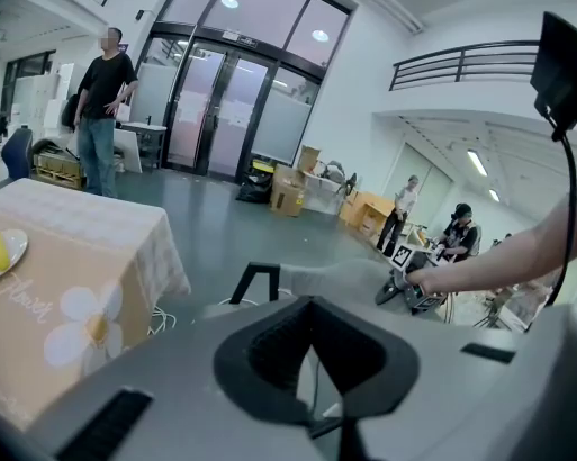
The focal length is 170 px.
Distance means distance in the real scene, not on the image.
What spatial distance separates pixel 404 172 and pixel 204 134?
4.683m

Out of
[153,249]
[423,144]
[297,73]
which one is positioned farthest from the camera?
[423,144]

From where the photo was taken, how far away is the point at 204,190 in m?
2.582

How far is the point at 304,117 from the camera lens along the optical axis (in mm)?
2892

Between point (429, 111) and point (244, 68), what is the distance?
125.91 inches

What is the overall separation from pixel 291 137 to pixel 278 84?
105.2 centimetres

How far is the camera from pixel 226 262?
1442 mm

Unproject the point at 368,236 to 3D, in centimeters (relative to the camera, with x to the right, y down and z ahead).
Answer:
(175.4, 16.1, 349.9)

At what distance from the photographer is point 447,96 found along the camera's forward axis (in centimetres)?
127.7

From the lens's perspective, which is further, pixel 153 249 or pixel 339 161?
pixel 339 161

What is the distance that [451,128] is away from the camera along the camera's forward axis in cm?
194.9

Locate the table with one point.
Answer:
[60, 287]

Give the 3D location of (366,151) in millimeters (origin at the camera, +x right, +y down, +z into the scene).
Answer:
(1645, -1701, 3157)

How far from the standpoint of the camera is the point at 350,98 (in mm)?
2552

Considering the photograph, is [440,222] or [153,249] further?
[440,222]

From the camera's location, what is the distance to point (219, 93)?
95.01 inches

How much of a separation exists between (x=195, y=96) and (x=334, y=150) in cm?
283.5

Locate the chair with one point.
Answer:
[331, 277]

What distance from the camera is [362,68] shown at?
2.233 meters
